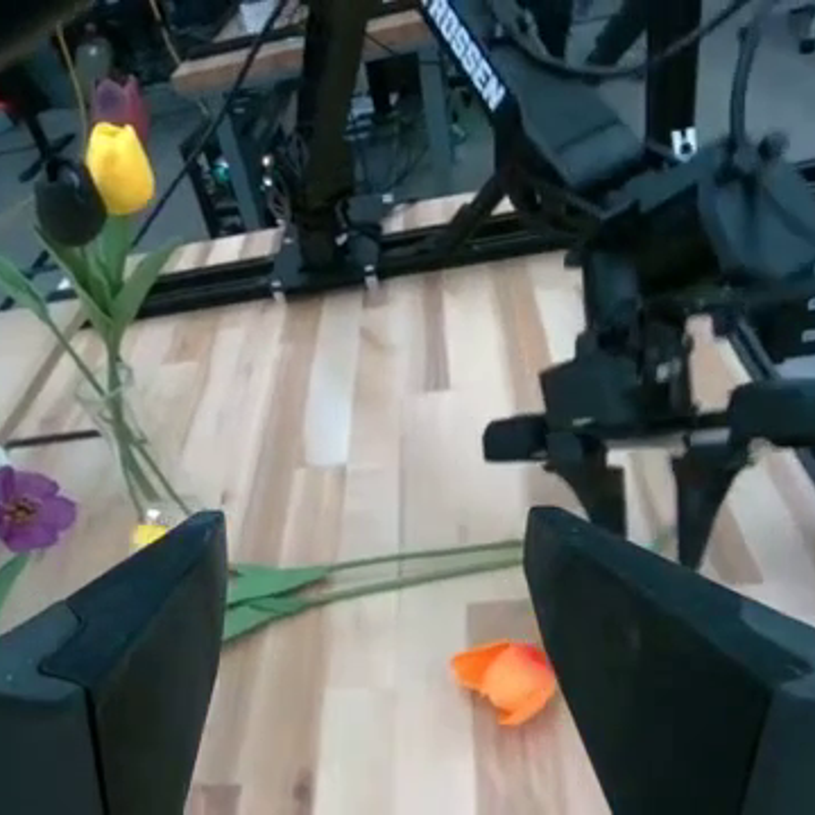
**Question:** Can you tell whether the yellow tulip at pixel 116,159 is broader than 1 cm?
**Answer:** yes

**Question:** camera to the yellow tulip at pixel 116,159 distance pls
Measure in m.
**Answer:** 0.371 m

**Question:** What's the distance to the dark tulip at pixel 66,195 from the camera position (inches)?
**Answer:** 13.8 in

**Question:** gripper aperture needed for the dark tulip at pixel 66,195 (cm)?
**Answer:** 3.2 cm

